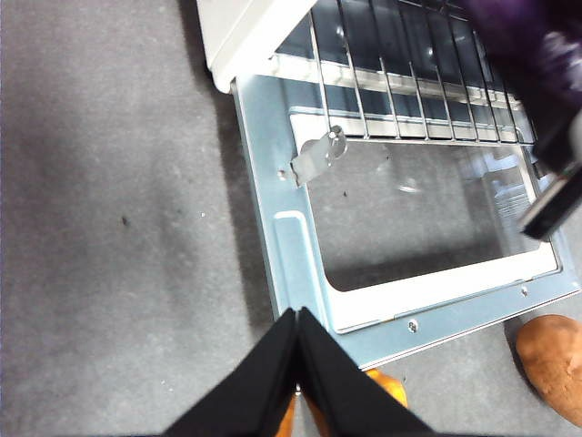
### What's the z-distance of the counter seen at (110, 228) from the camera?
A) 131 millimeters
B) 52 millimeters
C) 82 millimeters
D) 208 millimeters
D

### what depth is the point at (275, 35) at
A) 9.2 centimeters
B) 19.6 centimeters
B

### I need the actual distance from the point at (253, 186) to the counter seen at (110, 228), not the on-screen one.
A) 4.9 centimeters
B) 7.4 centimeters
B

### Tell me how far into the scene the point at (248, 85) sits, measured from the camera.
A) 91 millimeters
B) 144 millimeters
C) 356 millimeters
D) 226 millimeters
D

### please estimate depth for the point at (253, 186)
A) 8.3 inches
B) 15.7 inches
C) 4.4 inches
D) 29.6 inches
A

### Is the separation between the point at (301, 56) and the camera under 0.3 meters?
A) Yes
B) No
A

